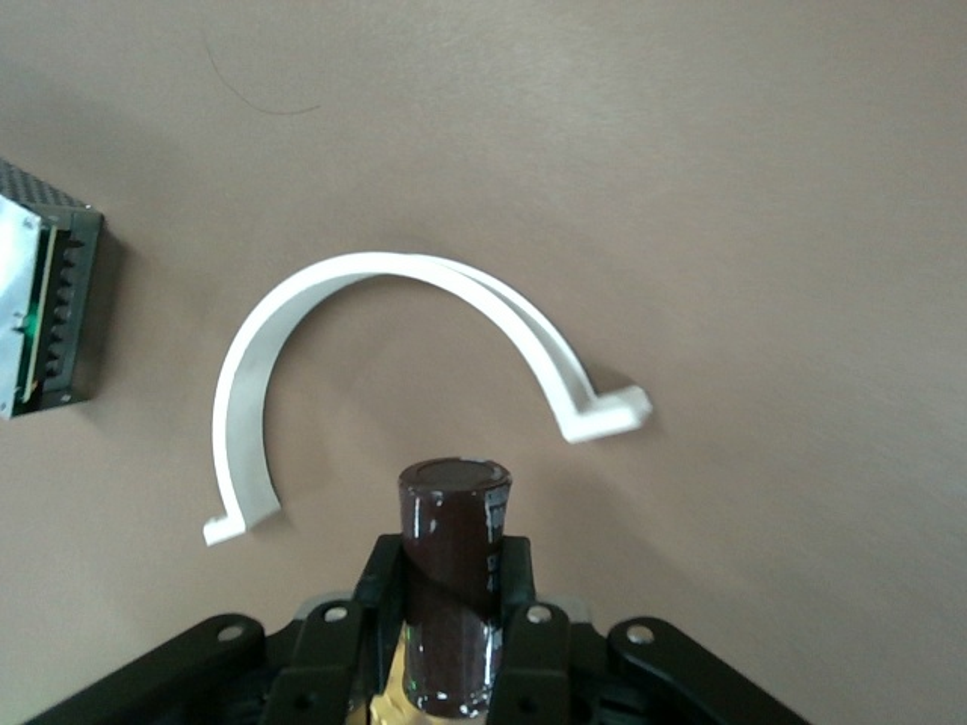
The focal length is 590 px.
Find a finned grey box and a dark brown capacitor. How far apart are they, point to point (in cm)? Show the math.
Finned grey box: at (38, 310), depth ≈ 25.6 cm
Dark brown capacitor: at (451, 521), depth ≈ 14.0 cm
Gap across the image ≈ 19.9 cm
Depth gap = 25.6 - 14.0 = 11.6 cm
Distance = sqrt(gap across the image^2 + depth gap^2) = sqrt(19.9^2 + 11.6^2) = 23.0 cm
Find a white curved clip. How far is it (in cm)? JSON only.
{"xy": [407, 265], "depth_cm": 20.7}
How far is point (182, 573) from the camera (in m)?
0.30
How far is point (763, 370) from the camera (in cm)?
19.6
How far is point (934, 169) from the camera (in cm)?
17.2
